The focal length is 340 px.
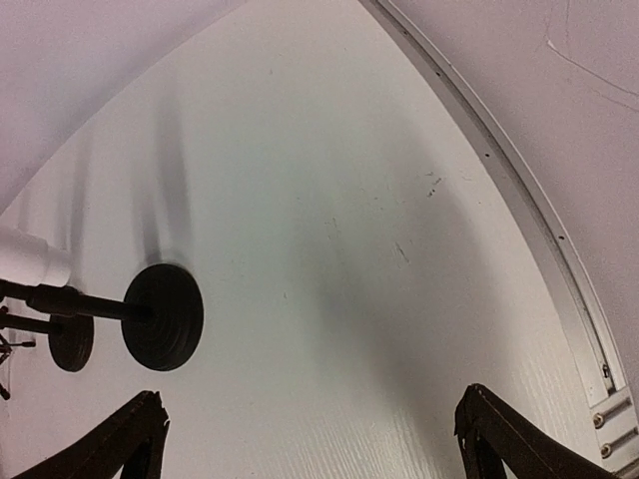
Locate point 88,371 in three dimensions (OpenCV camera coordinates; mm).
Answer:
(-284, 167, 350)

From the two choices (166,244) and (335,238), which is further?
(166,244)

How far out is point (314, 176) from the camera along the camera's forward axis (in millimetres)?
304

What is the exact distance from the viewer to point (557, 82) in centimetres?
16.3

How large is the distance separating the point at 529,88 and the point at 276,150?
0.765ft

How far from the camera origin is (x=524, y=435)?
2.42 inches

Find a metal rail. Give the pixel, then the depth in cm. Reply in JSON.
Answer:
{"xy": [519, 200], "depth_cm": 23.8}

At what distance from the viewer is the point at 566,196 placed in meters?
0.208

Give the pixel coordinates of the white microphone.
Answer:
(30,261)

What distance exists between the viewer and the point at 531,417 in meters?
0.190

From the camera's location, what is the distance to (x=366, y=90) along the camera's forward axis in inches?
12.19

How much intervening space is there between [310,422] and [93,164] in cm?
48.4

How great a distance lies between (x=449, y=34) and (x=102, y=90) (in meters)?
0.583

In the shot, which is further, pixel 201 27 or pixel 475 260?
pixel 201 27

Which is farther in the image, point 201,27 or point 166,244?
point 201,27

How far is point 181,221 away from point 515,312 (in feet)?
1.064

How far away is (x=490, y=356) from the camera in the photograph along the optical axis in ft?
0.702

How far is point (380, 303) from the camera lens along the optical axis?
9.99 inches

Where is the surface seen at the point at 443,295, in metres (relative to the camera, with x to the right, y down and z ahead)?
(0.097, 0.041, 0.238)
